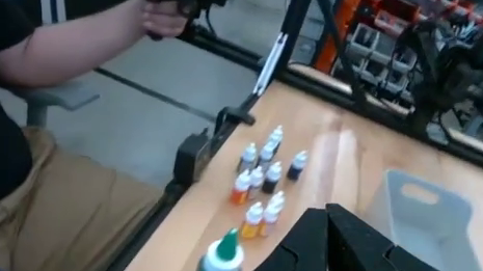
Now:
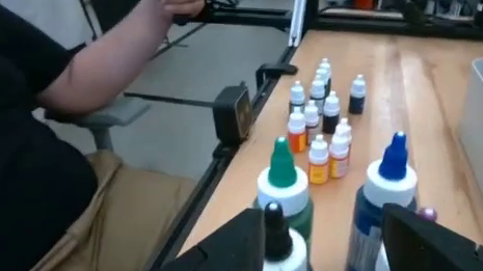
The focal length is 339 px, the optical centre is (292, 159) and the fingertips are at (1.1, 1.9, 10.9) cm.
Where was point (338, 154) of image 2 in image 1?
[268, 220]
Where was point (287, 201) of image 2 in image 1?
out of view
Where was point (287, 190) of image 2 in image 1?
[227, 264]
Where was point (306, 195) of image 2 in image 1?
[239, 266]
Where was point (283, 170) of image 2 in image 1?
[229, 250]
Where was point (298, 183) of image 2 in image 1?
[236, 258]
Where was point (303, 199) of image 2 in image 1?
[237, 270]
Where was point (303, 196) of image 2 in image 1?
[237, 268]
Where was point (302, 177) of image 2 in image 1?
[240, 252]
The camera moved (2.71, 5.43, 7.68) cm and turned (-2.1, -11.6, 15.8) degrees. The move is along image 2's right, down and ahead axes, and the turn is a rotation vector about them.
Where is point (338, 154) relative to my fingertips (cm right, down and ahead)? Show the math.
Same point in image 1: (268, 220)
Lens distortion: small
With the camera's turn undone = (268, 220) rotated by (2.1, 11.6, -15.8) degrees = (352, 203)
Parallax in y = 203 − 154 = 49 px
Pixels from centre = 203 − 159 = 44 px
Depth = (focal length × move down − pixels from centre × move ahead) / parallax = (339 × 5.43 − 44 × 7.68) / 49 = (1840.77 − 337.92) / 49 = 1502.85 / 49 = 30.7 cm
Right of the camera = (x − centre x) × depth / focal length = (338 − 292) × 30.7 / 339 = 4.2 cm
Down from the camera = (y − centre y) × depth / focal length = (154 − 159) × 30.7 / 339 = -0.5 cm
Offset = (right, down, depth) − fingertips = (4.2, -0.5, 30.7) − (1.1, 1.9, 10.9) = (3.1, -2.4, 19.8) cm
Would closing now pinch that exact spot? no
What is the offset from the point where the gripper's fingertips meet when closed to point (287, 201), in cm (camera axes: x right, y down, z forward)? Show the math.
Same point in image 1: out of view, so can't triangulate
Depth by eye ≈ 17.3 cm
Right of the camera = (x − centre x) × depth / focal length = (287 − 292) × 17.3 / 339 = -0.3 cm
Down from the camera = (y − centre y) × depth / focal length = (201 − 159) × 17.3 / 339 = 2.1 cm
Offset = (right, down, depth) − fingertips = (-0.3, 2.1, 17.3) − (1.1, 1.9, 10.9) = (-1.4, 0.2, 6.4) cm
Would closing now pinch that exact spot? no
